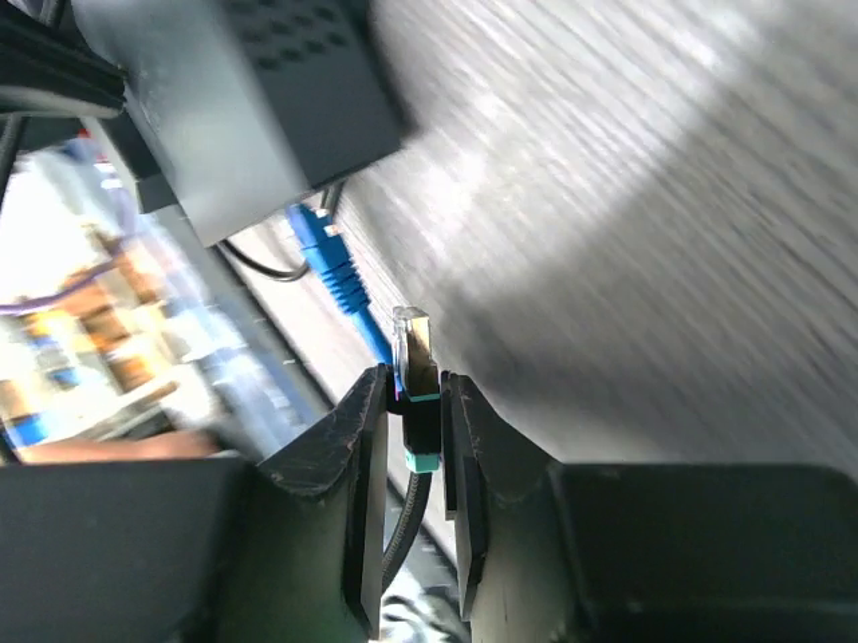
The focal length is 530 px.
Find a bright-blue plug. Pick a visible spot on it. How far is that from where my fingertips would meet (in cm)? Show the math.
Where the fingertips would meet: at (421, 384), depth ≈ 14.9 cm
Bright-blue plug: at (323, 247), depth ≈ 14.3 cm
Forward = object depth - fingertip depth = 14.3 - 14.9 = -0.6 cm
Right of the fingertips ≈ -2.6 cm
Down from the fingertips ≈ -3.8 cm
Distance = sqrt(forward^2 + right^2 + down^2) = sqrt((-0.6)^2 + (-2.6)^2 + (-3.8)^2) = 4.6 cm
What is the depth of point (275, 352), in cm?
38.2
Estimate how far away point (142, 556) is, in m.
0.031
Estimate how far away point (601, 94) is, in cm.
7.5
